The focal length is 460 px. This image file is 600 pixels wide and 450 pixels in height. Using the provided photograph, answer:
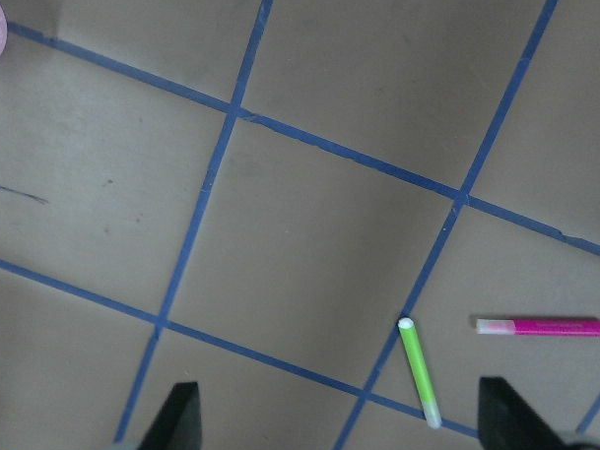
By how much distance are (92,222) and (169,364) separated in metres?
0.177

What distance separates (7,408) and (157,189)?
1.076ft

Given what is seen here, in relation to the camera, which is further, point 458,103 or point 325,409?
point 325,409

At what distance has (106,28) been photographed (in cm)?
42.6

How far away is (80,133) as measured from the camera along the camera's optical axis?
45.2 centimetres

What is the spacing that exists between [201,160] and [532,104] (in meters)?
0.319

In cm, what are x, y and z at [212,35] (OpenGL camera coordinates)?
(-8.1, 17.5, -42.4)

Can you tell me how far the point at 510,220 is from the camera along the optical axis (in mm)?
452

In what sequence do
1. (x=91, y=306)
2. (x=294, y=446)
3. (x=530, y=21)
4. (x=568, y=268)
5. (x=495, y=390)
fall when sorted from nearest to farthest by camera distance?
(x=495, y=390) < (x=530, y=21) < (x=568, y=268) < (x=91, y=306) < (x=294, y=446)

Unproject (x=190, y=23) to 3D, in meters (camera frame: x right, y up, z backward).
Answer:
(-0.101, 0.186, -0.422)

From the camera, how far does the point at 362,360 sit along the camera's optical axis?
49.8 cm

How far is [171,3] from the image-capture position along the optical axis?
419mm

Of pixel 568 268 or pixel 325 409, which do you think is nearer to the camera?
pixel 568 268

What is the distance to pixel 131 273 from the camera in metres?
0.486

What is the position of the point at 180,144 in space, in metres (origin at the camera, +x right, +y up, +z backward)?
(-0.117, 0.079, -0.450)

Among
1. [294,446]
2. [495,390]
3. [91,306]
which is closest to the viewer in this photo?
[495,390]

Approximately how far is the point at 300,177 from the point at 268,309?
0.146 m

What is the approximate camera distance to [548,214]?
450 millimetres

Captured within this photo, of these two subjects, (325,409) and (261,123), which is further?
(325,409)

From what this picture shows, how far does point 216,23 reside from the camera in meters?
0.421

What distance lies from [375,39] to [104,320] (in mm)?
401

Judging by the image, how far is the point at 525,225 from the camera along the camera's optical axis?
45.3 centimetres

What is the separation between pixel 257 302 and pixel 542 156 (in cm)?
31.8
